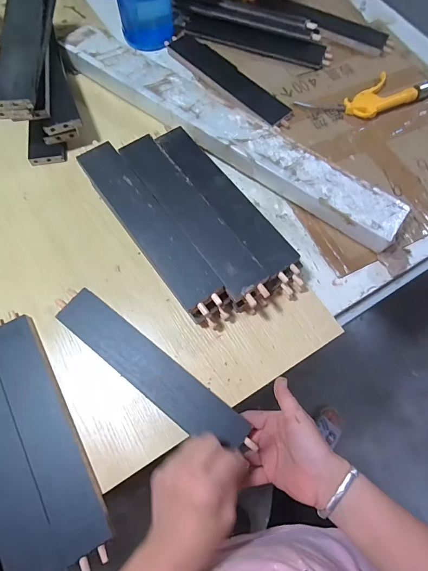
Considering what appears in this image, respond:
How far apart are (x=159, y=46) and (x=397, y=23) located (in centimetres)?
50.4

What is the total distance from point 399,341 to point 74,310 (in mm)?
1247

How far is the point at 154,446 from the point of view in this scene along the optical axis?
413 mm

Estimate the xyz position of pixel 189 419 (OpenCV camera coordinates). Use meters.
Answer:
(-0.030, 0.161, 0.416)

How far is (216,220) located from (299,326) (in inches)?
7.23

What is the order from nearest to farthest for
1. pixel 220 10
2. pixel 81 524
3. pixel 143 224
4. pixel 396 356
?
1. pixel 81 524
2. pixel 143 224
3. pixel 220 10
4. pixel 396 356

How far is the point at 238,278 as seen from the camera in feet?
1.415

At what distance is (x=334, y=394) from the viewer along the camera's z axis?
1.277 metres

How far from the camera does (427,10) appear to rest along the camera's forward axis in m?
1.410

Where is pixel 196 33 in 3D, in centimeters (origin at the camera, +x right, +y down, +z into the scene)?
(-3.5, -51.6, 70.8)

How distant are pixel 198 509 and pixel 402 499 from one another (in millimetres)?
1167

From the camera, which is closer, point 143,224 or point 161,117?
point 143,224

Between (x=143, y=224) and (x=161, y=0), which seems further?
(x=161, y=0)

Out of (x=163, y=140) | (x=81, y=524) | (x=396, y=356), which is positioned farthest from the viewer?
(x=396, y=356)

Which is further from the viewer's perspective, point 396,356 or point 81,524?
point 396,356

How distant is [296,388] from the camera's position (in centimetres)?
130.7

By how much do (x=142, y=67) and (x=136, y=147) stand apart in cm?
20.2

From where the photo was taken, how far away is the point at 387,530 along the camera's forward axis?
1.036 feet

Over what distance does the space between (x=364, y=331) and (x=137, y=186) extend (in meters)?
1.118

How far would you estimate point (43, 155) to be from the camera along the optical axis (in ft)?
1.855

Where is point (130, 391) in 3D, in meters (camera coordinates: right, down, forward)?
(-0.106, 0.136, 0.440)

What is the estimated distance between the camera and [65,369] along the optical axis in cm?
44.6

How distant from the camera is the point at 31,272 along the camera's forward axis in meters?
0.495
